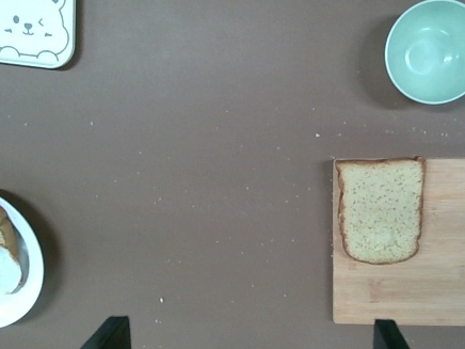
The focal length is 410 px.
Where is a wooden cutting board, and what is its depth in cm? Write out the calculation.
Pixel: (454, 283)
Opposite edges: (460, 159), (460, 324)
Size in pixels = 324 − 159 = 165 px
Real size ≈ 23.5 cm
Distance = focal length × real size ÷ size in pixels = 410 × 23.5 ÷ 165 = 58.4 cm
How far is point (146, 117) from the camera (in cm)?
57.7
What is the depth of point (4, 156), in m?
0.606
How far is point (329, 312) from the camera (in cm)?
60.6
